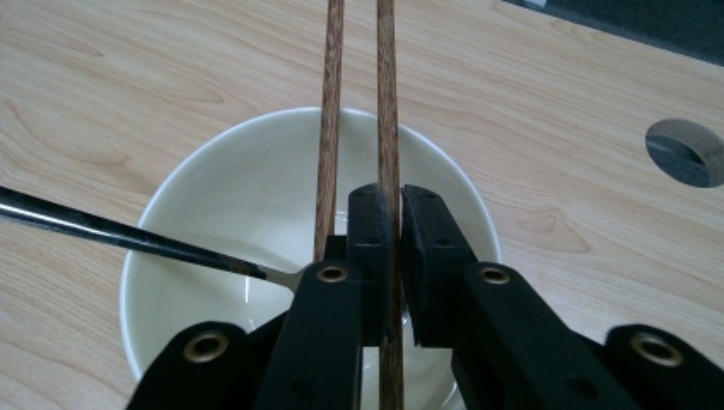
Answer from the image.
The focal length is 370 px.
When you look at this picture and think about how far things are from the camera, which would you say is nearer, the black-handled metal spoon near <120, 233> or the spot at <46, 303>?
the black-handled metal spoon near <120, 233>
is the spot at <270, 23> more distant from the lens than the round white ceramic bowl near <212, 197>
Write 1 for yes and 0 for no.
1
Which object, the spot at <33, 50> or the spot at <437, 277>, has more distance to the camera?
the spot at <33, 50>
